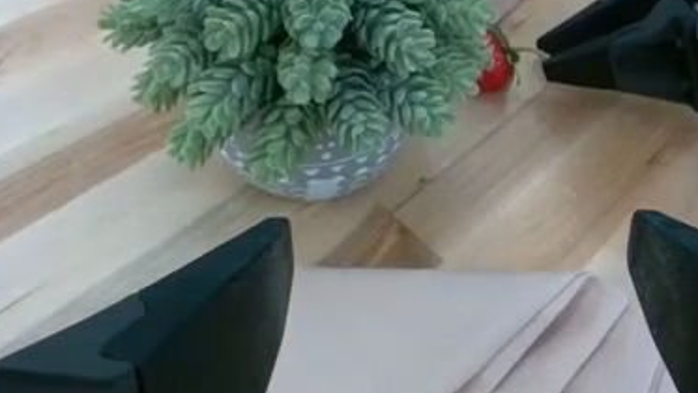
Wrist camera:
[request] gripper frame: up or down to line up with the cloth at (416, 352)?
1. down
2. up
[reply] 1
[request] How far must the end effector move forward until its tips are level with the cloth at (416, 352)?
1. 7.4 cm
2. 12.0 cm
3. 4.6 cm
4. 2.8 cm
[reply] 1
